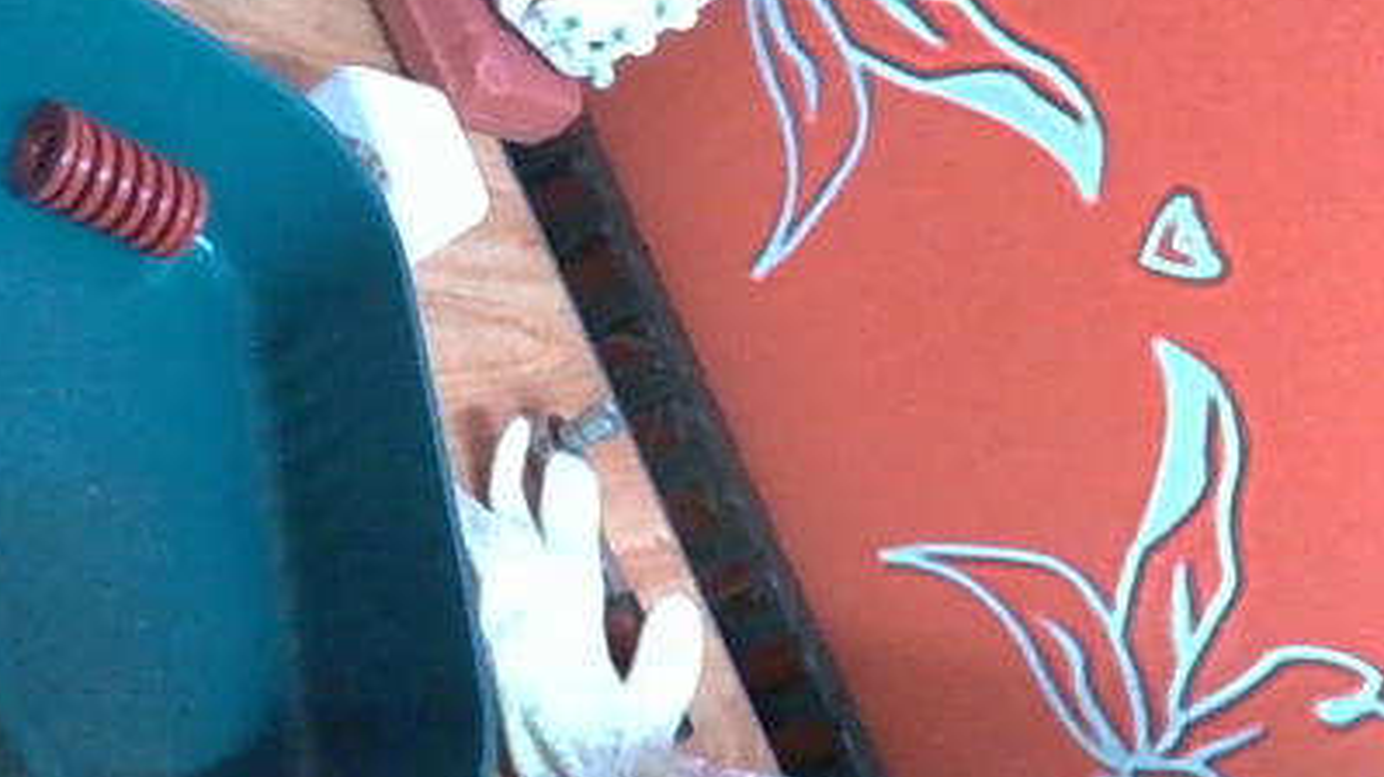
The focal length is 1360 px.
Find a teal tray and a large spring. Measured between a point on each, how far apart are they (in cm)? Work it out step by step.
Teal tray: pixel (175, 639), depth: about 38.3 cm
Large spring: pixel (81, 171), depth: about 39.0 cm
Offset across the image: about 13.8 cm
Depth offset = 39.0 - 38.3 = 0.7 cm
Total distance = sqrt(offset across the image^2 + depth offset^2) = sqrt(13.8^2 + 0.7^2) = 13.8 cm
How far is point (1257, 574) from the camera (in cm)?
62.2
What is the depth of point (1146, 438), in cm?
63.9
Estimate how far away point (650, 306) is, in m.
0.716
